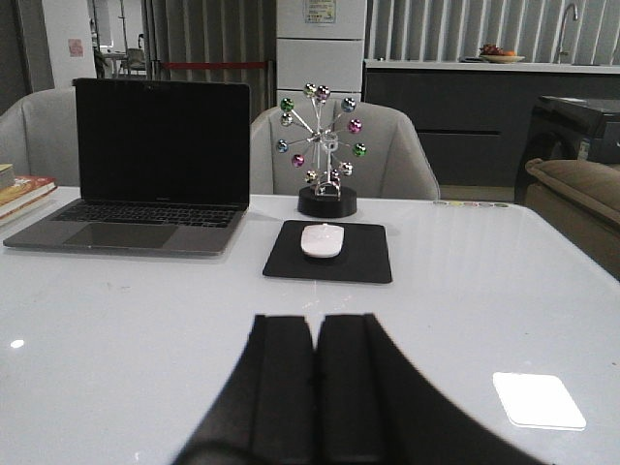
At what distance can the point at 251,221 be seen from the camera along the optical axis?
30.38 inches

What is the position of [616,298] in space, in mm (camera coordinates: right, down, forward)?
(357, 89, 555)

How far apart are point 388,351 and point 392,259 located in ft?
1.831

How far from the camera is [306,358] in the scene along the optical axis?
9.7cm

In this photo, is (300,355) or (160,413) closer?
(300,355)

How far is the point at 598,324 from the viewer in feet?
1.653

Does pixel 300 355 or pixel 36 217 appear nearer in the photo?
pixel 300 355

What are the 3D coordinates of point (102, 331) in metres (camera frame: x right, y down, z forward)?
(-0.201, 0.109, 0.473)

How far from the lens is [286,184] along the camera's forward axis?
1074mm

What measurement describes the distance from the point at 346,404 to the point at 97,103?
0.839 m

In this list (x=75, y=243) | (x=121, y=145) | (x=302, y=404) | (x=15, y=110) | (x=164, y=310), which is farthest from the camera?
(x=15, y=110)

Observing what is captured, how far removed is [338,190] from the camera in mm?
808

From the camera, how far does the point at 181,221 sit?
739mm

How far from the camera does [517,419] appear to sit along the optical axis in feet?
1.218

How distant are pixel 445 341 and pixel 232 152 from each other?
0.491 meters

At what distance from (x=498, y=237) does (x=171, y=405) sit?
54.3cm

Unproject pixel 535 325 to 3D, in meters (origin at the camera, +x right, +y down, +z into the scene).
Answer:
(0.237, 0.108, 0.500)

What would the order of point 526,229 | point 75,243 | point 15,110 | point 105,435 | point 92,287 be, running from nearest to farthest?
point 105,435 < point 92,287 < point 75,243 < point 526,229 < point 15,110

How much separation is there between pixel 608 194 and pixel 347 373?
1384mm

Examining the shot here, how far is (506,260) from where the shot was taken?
2.144 ft

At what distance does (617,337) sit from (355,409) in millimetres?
502

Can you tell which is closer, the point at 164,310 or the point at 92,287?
the point at 164,310

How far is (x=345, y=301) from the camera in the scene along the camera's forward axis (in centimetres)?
53.8
